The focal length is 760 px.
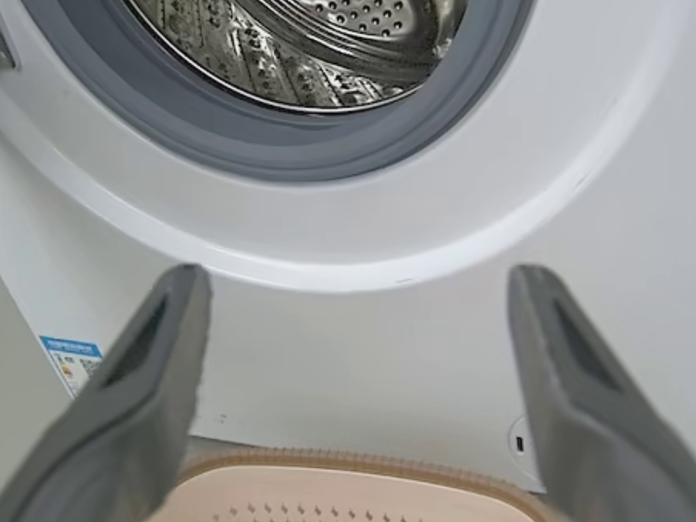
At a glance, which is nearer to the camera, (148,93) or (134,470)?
(134,470)

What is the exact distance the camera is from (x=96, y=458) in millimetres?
79

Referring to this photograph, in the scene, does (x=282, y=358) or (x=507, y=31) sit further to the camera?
(x=282, y=358)

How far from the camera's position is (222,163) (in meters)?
0.525

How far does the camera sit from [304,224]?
0.533 metres

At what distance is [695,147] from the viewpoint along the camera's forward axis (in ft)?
1.283

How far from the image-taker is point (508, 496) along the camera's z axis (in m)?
0.478

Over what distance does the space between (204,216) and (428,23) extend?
38.1cm

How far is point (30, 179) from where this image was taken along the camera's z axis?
22.57 inches

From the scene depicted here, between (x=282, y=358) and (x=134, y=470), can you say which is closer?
(x=134, y=470)

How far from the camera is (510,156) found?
0.449 metres

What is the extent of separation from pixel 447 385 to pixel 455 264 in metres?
0.116

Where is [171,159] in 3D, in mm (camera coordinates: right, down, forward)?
(-127, -73, 540)

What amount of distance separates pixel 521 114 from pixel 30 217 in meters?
0.394

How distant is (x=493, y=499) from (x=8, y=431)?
22.60 inches

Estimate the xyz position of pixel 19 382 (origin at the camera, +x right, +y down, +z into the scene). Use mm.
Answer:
(-391, 143, 897)

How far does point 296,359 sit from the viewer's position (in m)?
0.601
